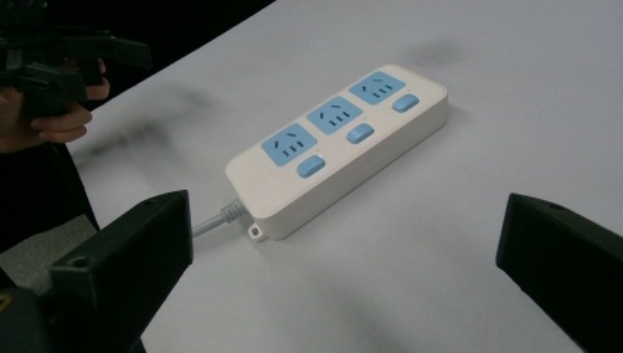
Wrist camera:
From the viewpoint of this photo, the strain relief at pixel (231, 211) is 8.8 inches away.
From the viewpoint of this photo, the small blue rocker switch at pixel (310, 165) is 8.4 inches away.
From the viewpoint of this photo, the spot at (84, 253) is 2.4 inches away.
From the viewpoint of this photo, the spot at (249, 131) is 12.8 inches away.
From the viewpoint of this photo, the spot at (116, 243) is 2.6 inches away.
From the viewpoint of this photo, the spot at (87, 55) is 12.6 inches away.
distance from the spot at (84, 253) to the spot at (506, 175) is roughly 8.5 inches
